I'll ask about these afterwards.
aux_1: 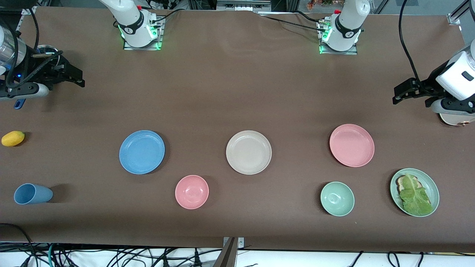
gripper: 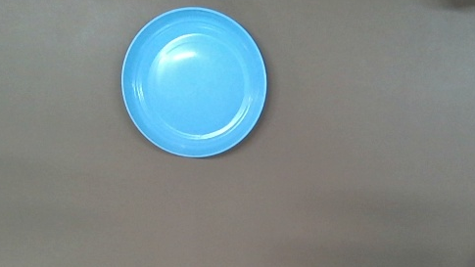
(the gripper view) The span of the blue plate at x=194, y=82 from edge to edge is 8.0 in.
